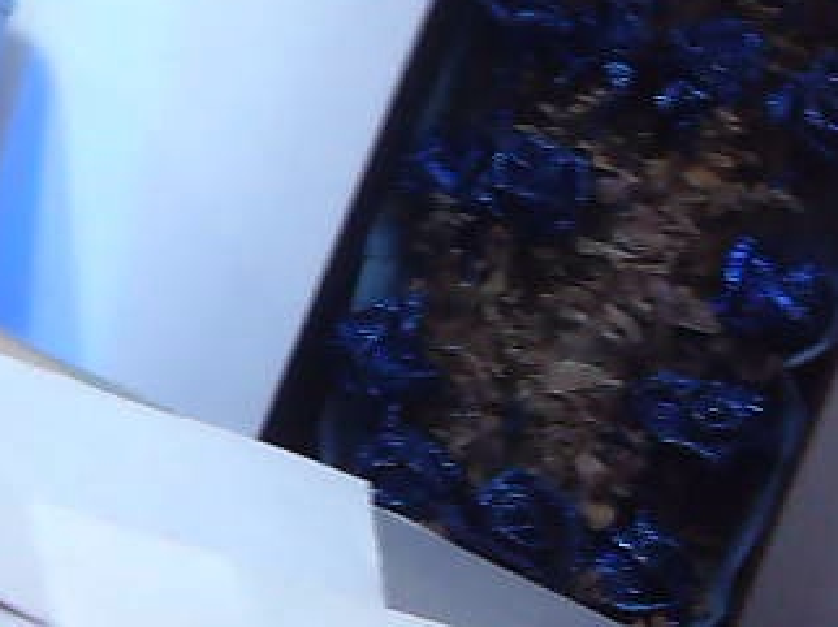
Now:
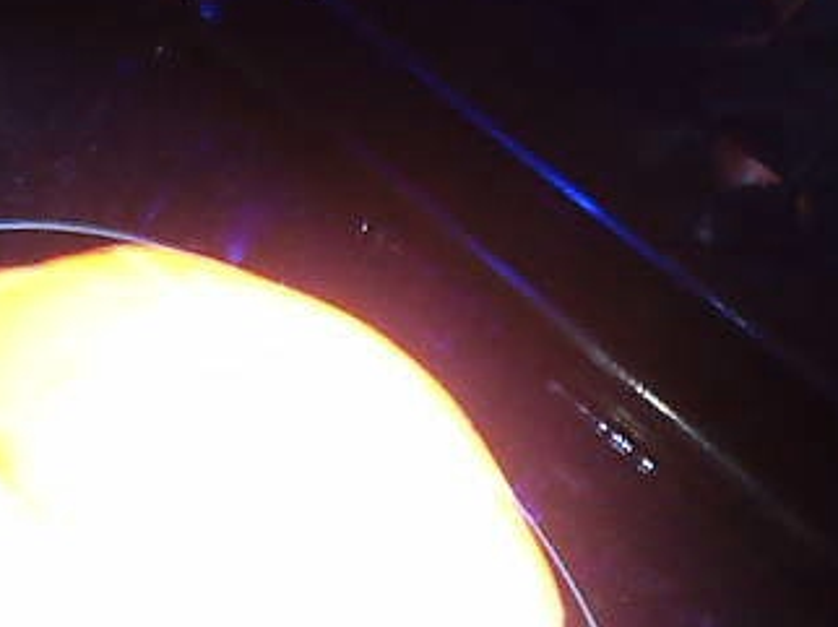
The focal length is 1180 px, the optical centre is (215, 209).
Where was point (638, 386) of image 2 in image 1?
out of view
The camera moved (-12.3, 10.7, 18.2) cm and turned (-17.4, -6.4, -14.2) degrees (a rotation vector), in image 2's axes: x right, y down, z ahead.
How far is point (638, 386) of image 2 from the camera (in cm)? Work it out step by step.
In image 1: out of view, so can't triangulate
Depth ≈ 31.3 cm
